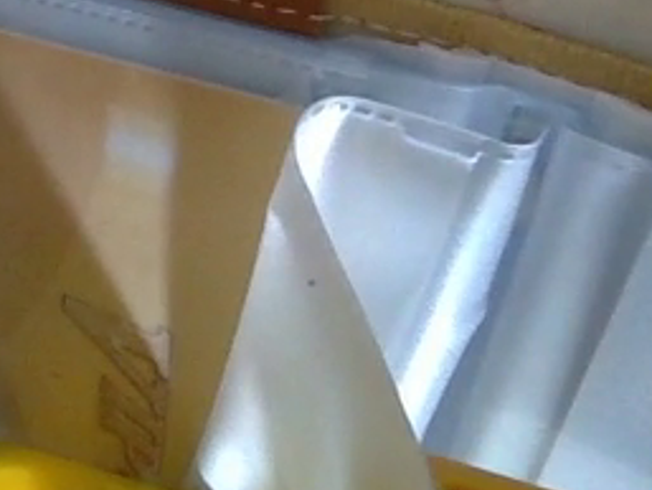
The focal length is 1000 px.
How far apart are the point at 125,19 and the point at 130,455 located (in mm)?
62

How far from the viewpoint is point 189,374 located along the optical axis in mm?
124

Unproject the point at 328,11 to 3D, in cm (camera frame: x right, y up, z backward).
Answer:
(0.0, 2.4, -10.2)

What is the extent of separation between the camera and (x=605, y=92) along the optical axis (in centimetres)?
9.8

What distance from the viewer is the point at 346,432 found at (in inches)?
3.83

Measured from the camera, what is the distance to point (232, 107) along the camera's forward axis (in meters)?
0.104

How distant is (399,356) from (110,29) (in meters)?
0.047

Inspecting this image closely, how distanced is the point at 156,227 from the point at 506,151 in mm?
42

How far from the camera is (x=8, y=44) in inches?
4.38

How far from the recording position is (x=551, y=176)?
0.315 feet

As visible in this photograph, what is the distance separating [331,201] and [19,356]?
0.058m

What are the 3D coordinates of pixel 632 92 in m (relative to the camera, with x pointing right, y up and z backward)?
(0.028, 0.014, -0.098)

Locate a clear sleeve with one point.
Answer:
(333, 384)

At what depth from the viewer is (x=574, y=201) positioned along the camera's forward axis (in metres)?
0.096

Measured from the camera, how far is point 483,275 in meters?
0.101
